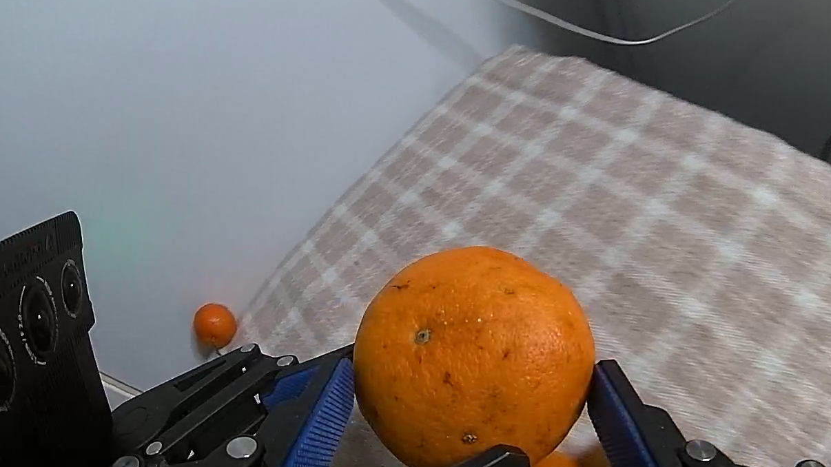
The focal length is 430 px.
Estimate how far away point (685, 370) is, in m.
0.165
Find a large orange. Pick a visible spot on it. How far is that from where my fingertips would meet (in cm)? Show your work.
Where the fingertips would meet: pixel (470, 372), depth ~ 12.9 cm
Large orange: pixel (472, 356), depth ~ 10.1 cm
Ahead = object depth - fingertip depth = 10.1 - 12.9 = -2.8 cm
Right of the fingertips ~ 0.0 cm
Down from the fingertips ~ -1.2 cm
Distance = sqrt(ahead**2 + right**2 + down**2) = sqrt((-2.8)**2 + 0.0**2 + (-1.2)**2) = 3.0 cm
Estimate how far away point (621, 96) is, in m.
0.267
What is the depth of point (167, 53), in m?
0.202
